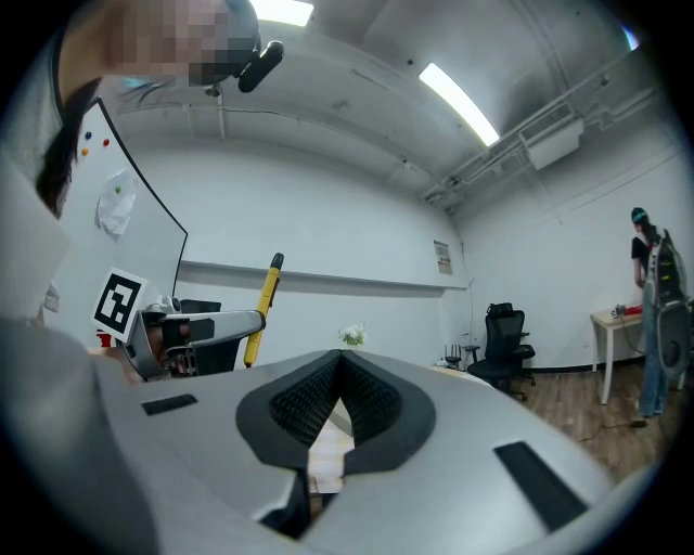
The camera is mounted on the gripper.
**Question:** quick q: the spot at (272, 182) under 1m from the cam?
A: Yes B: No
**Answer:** B: No

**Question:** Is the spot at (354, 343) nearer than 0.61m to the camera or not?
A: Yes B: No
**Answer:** B: No

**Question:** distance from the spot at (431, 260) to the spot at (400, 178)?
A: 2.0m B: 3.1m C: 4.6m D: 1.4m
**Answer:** D: 1.4m

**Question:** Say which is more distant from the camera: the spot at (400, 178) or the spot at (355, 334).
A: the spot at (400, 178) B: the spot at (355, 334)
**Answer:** A: the spot at (400, 178)

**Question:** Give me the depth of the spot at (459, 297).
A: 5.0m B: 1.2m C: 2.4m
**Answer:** C: 2.4m

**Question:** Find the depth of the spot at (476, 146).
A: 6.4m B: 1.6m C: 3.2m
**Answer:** B: 1.6m

